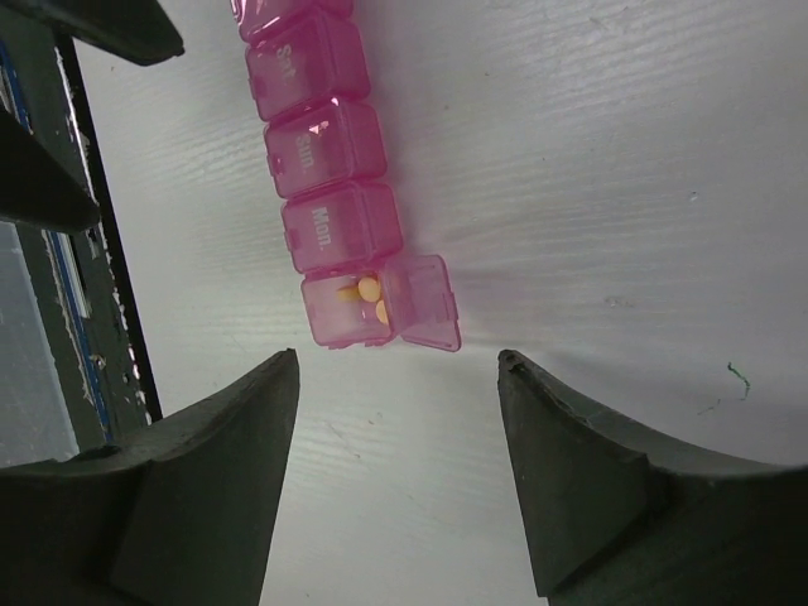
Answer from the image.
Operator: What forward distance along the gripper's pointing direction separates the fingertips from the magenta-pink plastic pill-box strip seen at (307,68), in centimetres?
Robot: 8.2cm.
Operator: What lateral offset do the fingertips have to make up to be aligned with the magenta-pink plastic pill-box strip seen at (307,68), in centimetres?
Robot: 3.0cm left.
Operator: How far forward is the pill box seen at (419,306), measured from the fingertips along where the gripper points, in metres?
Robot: 0.019m.
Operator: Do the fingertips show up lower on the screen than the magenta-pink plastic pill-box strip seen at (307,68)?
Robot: Yes.
